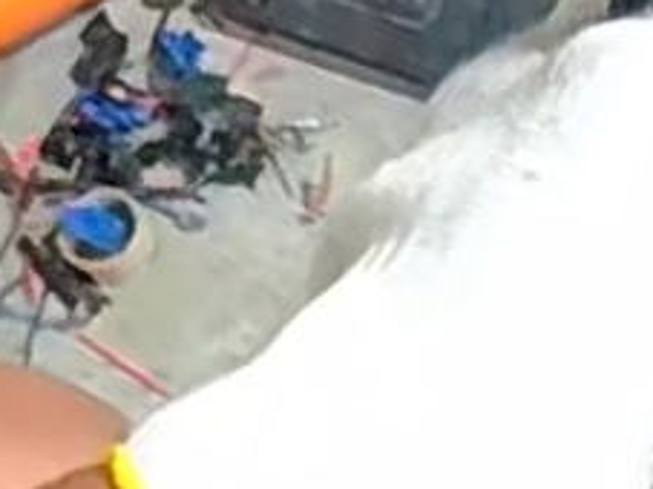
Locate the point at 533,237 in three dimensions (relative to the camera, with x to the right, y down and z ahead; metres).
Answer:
(0.029, -0.001, 0.243)

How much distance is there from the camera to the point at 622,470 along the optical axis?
250mm

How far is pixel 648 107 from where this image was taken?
0.815 feet

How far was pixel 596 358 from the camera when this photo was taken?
24.6 cm

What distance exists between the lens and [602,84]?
24.7 cm

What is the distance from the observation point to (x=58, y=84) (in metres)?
0.94

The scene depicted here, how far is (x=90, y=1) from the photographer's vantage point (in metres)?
0.93

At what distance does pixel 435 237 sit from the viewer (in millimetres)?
251

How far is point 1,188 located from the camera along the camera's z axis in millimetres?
895

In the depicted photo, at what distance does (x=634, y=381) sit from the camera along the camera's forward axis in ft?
0.81
